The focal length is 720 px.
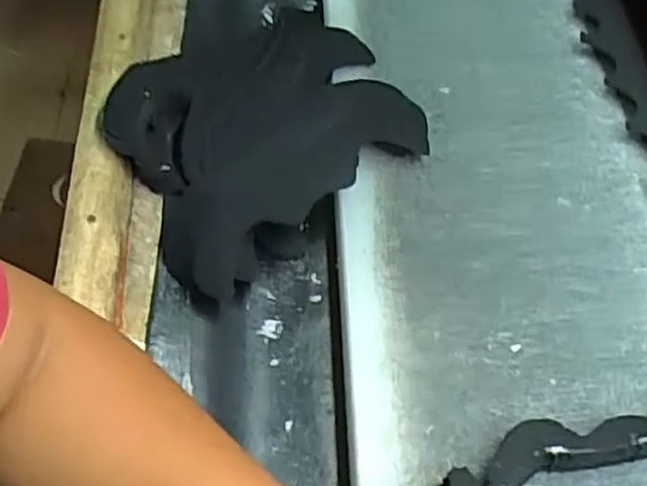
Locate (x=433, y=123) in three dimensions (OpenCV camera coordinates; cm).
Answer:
(9.6, -10.4, 63.3)

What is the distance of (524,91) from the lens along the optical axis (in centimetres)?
67.2

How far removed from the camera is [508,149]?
0.63 metres

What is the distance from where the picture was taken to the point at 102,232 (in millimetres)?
514

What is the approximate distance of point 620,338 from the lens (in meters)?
0.54

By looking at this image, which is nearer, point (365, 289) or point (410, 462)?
point (410, 462)

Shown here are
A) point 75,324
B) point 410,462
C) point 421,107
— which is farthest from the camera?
point 421,107

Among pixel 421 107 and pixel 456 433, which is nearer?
pixel 456 433

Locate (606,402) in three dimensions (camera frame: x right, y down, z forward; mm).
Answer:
(196, 110, 504)

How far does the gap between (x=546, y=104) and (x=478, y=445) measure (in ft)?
1.09

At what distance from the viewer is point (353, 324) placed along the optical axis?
522mm

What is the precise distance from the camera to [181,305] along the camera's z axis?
1.707 feet

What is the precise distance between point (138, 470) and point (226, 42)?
1.465 feet

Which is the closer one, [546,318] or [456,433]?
[456,433]

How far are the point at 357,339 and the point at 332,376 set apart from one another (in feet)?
0.11

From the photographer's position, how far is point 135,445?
0.38m

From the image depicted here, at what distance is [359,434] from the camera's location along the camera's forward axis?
1.548 feet

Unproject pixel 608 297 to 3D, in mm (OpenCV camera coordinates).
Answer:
(217, 42, 556)

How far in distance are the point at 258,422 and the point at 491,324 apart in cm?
18.1

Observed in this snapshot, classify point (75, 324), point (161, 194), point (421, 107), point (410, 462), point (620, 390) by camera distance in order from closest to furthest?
point (75, 324) < point (410, 462) < point (620, 390) < point (161, 194) < point (421, 107)

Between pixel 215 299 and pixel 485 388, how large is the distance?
201 millimetres

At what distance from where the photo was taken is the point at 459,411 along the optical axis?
0.49 metres

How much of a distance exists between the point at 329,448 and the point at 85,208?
24.2 cm
